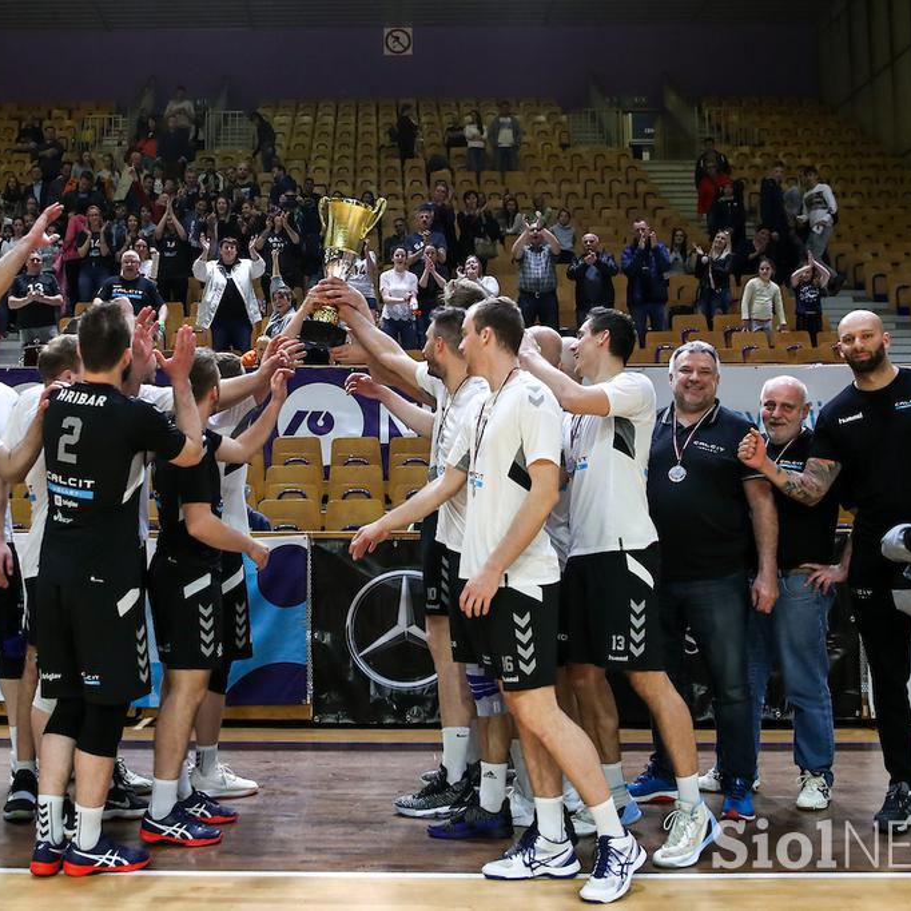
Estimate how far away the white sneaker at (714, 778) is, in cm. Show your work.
Edge pixels: (697, 779), (760, 779)
True size across the view ~ 29.4 cm
Size in the image = 760 - 697 = 63 px
Focal length ~ 1150 px
Depth = focal length * true size / size in the image = 1150 * 29.4 / 63 = 536.7 cm
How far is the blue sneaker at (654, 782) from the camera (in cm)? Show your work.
Edge pixels: (626, 787), (676, 787)
True size across the view ~ 22.9 cm
Size in the image = 676 - 626 = 50 px
Depth = focal length * true size / size in the image = 1150 * 22.9 / 50 = 526.7 cm
